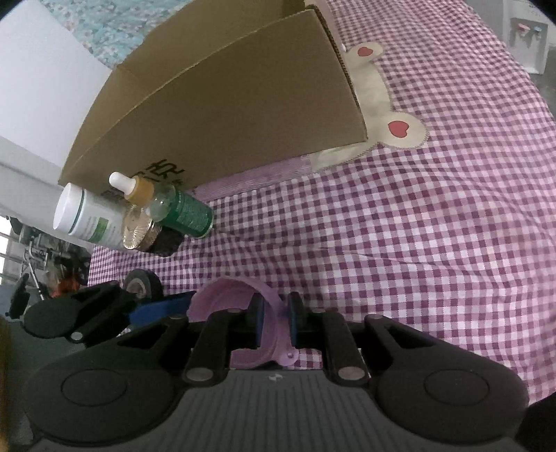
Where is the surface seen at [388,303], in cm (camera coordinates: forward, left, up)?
(13.9, -6.6, -3.9)

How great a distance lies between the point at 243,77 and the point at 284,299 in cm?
13.8

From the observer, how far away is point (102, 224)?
0.725 feet

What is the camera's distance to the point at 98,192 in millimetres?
241

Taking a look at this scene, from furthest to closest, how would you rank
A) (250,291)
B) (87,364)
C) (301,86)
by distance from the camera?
1. (250,291)
2. (301,86)
3. (87,364)

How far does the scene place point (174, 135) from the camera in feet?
0.544

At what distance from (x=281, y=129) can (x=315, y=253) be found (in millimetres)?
87

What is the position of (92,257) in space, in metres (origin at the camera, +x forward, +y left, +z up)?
(0.339, 0.294, -0.033)

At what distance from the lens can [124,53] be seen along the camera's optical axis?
2.432 ft

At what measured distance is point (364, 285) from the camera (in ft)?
0.484

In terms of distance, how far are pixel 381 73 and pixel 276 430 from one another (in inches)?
9.85

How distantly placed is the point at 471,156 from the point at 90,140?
0.393 m

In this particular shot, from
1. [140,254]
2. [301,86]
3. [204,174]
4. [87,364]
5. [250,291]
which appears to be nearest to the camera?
[87,364]

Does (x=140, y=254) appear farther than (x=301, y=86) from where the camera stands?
Yes

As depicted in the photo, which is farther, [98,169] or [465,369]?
[98,169]

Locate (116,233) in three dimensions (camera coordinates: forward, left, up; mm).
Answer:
(236, 168, 4)

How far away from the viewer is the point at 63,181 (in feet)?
0.688

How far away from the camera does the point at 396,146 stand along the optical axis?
0.162 metres

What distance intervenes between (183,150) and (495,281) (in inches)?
9.19

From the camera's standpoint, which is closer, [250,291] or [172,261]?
[250,291]

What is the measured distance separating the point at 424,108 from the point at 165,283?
273 mm

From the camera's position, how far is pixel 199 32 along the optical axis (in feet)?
0.817

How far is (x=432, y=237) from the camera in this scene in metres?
0.136
